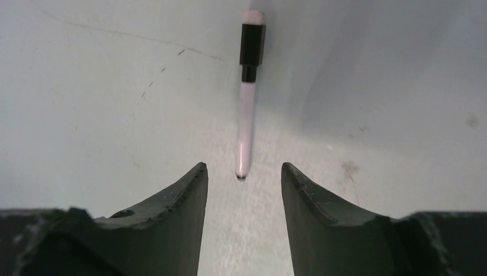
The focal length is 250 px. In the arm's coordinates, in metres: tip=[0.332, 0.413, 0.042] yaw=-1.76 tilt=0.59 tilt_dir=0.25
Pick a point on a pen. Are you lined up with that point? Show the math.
Pen: pixel (247, 115)
Going straight down, the gripper lands at: (256, 148)
Gap right in the picture ~ -0.007 m
Gap up in the picture ~ 0.024 m
Picture right, in the arm's axes = (cos(yaw), sin(yaw)) = (cos(-1.76), sin(-1.76)) = (-0.188, -0.982)
Picture up, in the arm's axes = (-sin(yaw), cos(yaw)) = (0.982, -0.188)
Move = gap right * picture right + gap up * picture up = -0.007 * (-0.188, -0.982) + 0.024 * (0.982, -0.188) = (0.025, 0.002) m
New position = tip + move = (0.332, 0.413) + (0.025, 0.002) = (0.357, 0.415) m
Distance to move = sqrt(0.025**2 + 0.002**2) = 0.025 m
Lined up (within 0.02 m)? 0.025 >= 0.02, so no
